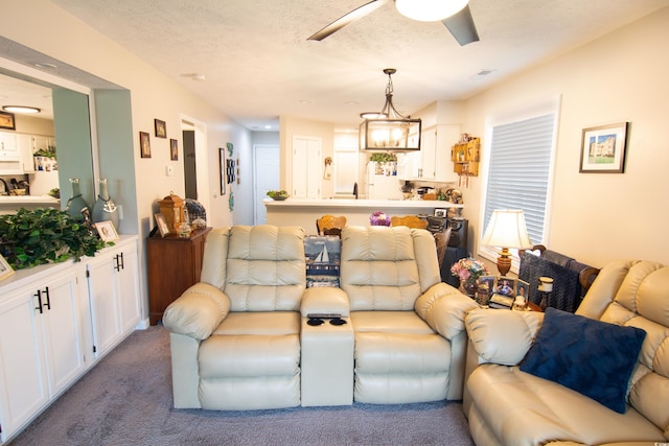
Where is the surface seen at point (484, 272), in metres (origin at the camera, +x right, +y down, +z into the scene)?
(1.14, 0.37, 2.66)

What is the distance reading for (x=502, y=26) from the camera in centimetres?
247

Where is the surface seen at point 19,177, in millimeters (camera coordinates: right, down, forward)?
(-2266, -331, 2523)

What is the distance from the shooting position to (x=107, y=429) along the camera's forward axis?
205 cm

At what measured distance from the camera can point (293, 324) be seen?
240 centimetres

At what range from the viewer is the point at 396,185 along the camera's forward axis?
765 centimetres

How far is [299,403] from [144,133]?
2.81 m

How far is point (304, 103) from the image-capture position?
5430 millimetres

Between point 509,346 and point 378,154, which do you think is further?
point 378,154

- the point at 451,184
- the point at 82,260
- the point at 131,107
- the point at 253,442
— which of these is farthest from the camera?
the point at 451,184

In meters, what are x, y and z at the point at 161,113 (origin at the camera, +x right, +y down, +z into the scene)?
(-1.85, -1.18, 3.76)

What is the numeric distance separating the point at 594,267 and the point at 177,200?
3.64m

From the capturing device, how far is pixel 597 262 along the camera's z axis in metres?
2.64

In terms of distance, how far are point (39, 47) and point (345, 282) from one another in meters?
2.54

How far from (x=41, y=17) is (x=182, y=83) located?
202cm

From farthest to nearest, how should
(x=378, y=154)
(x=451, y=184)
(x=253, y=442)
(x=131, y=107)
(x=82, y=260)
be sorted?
(x=378, y=154)
(x=451, y=184)
(x=131, y=107)
(x=82, y=260)
(x=253, y=442)

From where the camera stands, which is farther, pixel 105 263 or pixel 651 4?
pixel 105 263

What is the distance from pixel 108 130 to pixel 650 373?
4137 mm

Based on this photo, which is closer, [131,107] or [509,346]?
[509,346]

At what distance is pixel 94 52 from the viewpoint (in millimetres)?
2662

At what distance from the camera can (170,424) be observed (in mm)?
2088

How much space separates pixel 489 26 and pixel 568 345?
6.97 ft

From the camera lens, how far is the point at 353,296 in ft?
8.87
